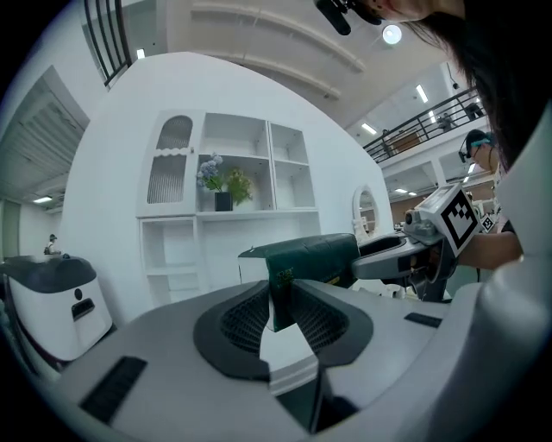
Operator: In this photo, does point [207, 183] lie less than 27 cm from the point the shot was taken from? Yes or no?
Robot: no
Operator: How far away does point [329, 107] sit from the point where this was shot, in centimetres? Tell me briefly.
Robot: Measured from the camera, point [329, 107] is 369.4 cm away.
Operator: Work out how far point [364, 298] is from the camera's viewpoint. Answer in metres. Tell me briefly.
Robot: From where the picture was taken, point [364, 298] is about 0.067 m away.
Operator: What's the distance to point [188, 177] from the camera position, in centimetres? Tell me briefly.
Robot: From the viewpoint of this photo, point [188, 177] is 54.2 cm away.
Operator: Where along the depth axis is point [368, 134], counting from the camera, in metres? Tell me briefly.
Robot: In this image, the depth of point [368, 134] is roughly 4.040 m.
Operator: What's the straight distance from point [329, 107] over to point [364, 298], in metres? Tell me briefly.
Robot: Going straight from point [329, 107] to point [364, 298] covers 5.777 m.
